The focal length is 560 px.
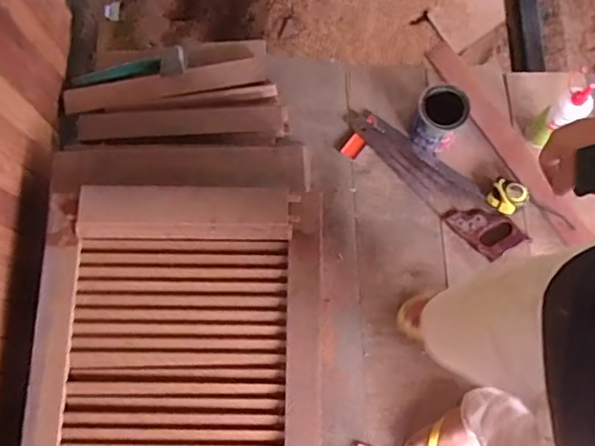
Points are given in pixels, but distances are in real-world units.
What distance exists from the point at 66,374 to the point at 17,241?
0.899 feet

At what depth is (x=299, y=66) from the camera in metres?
1.33

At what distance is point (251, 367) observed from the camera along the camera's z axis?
0.99 m

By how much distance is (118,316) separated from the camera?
3.312 feet

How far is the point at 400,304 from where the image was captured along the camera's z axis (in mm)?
1211

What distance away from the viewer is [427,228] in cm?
123.7

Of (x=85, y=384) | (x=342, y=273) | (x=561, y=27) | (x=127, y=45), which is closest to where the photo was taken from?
(x=85, y=384)

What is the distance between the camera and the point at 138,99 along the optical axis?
1.28m

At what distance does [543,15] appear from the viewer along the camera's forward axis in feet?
7.76

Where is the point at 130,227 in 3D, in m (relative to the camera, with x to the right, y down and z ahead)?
(-0.301, 0.008, 1.007)

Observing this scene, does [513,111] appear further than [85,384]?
Yes

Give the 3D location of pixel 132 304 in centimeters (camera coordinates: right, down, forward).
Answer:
(-30.1, 14.9, 101.5)

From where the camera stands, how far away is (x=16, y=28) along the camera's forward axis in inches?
42.44

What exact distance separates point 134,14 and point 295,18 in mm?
612

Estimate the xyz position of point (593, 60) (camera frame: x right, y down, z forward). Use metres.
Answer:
(1.236, -0.679, 2.325)

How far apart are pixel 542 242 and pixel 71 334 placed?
99.0 centimetres

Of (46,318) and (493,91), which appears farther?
(493,91)

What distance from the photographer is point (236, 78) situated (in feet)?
4.29

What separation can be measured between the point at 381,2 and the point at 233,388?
1.80 m

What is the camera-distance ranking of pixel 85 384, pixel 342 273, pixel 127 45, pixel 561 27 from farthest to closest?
pixel 561 27 → pixel 127 45 → pixel 342 273 → pixel 85 384

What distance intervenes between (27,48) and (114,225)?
0.43 meters

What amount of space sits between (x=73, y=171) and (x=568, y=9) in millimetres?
2182

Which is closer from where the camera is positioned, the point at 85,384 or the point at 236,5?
the point at 85,384
